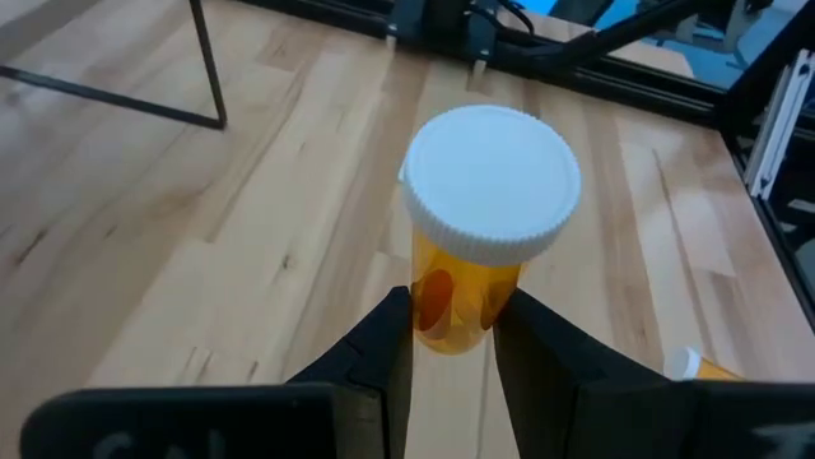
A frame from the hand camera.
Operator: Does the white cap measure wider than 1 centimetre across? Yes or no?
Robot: Yes
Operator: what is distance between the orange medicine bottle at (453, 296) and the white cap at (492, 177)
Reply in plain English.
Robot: Around 2.7 centimetres, point to point.
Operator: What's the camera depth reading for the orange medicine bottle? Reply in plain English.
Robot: Somewhere near 7.7 centimetres.
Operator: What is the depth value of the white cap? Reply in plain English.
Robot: 5.9 centimetres.
